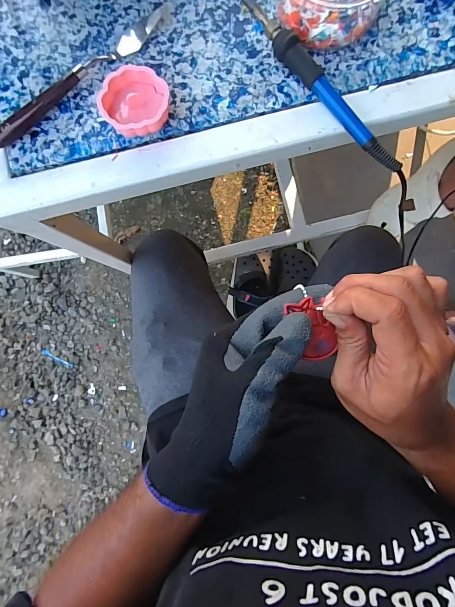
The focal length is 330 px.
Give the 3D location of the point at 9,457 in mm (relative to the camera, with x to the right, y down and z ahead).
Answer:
(-697, 490, 1082)

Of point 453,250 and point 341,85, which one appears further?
point 453,250

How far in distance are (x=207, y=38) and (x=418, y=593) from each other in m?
0.442

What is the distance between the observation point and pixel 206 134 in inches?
11.19

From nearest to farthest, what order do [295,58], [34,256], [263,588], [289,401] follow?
1. [263,588]
2. [295,58]
3. [289,401]
4. [34,256]

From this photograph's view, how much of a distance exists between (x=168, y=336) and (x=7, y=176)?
0.299 meters

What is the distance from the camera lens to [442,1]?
0.284 m

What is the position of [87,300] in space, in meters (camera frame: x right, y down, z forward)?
(-0.460, -0.011, 1.090)

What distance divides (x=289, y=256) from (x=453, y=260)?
500 millimetres

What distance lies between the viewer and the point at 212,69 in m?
0.289

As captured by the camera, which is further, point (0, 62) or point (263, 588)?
point (0, 62)

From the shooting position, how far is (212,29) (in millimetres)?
291

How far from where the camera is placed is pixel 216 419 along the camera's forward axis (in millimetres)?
230

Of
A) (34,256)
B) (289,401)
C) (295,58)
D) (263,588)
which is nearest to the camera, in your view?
(263,588)

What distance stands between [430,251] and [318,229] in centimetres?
47.6

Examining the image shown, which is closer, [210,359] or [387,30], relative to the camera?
[210,359]

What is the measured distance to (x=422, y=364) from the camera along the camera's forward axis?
19.7 centimetres

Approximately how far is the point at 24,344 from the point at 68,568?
0.981 m

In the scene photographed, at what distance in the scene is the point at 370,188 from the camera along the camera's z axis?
100.8 centimetres

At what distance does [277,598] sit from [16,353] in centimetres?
114.3

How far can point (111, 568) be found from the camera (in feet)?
0.860

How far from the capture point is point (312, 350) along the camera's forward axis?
9.86 inches

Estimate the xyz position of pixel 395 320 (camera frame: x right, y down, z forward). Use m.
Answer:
(0.098, 0.009, 0.194)
